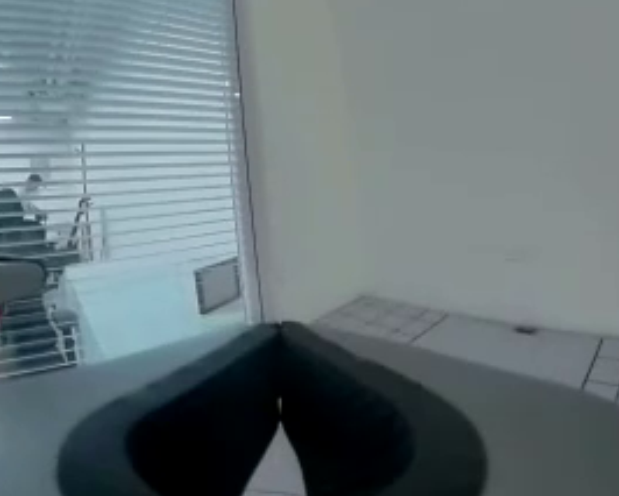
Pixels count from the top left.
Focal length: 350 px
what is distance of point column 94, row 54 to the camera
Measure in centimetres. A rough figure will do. 49 cm
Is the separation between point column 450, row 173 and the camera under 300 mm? no
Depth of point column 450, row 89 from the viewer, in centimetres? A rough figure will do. 62 cm
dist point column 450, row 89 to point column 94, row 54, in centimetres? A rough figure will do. 68 cm
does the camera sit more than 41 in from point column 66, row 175 no
